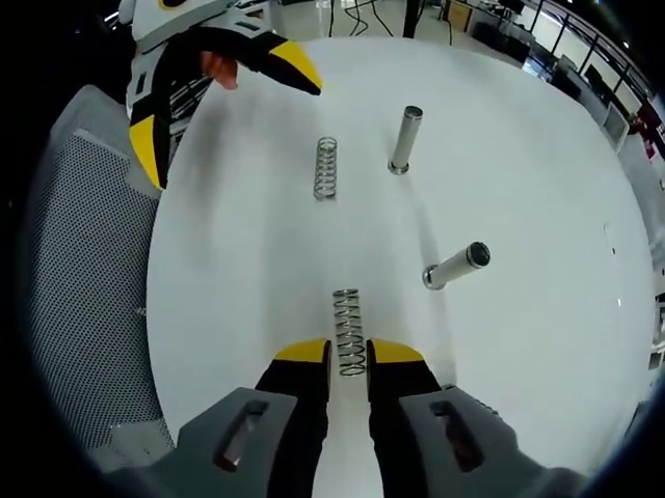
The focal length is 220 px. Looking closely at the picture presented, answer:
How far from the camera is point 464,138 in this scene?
0.17 meters

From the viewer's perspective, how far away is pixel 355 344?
121mm

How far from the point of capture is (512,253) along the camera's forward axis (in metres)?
0.14

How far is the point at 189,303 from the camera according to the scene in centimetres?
13.2

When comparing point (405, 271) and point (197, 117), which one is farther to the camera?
point (197, 117)

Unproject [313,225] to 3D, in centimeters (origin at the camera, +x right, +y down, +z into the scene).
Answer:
(-1.9, -1.3, 14.8)

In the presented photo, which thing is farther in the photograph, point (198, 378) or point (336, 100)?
point (336, 100)

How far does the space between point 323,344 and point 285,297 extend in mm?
45

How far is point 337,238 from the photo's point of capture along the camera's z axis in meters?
0.14

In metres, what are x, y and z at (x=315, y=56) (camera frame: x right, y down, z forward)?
(-0.039, -0.291, 0.244)

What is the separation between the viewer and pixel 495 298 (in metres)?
0.13

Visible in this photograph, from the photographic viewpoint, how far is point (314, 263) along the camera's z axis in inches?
5.50

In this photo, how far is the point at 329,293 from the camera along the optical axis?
13.3cm

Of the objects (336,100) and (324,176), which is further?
(336,100)

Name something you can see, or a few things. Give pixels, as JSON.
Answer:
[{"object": "mesh chair", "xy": [83, 291]}]

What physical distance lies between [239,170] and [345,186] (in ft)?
0.31

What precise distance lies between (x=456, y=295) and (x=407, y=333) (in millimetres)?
42

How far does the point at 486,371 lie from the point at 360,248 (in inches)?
5.04
